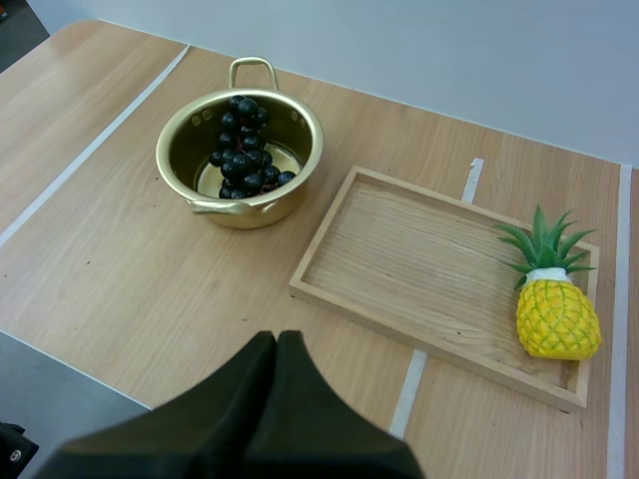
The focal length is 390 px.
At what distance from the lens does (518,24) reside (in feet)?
1.261

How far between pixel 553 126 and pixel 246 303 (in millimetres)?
409

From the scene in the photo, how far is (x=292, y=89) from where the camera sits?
0.533 m

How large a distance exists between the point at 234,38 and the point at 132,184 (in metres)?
0.260

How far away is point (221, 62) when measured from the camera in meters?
0.565

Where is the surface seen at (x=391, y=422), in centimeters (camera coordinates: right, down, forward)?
(5.6, 14.8, 31.8)

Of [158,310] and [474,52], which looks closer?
[158,310]

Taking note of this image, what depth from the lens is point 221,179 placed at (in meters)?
0.445

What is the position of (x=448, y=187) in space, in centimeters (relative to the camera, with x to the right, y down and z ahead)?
(14.3, -6.4, 44.4)

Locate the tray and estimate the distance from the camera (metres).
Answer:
(419, 258), 0.387 metres

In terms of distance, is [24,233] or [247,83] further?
[247,83]

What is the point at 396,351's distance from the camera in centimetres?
34.7

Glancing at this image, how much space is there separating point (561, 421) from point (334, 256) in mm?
240

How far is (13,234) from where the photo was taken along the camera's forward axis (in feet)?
1.363

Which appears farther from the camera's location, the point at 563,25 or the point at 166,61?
the point at 166,61

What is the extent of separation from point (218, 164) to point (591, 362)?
1.356 feet

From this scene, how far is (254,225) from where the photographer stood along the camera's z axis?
0.400 meters

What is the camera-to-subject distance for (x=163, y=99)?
526 mm
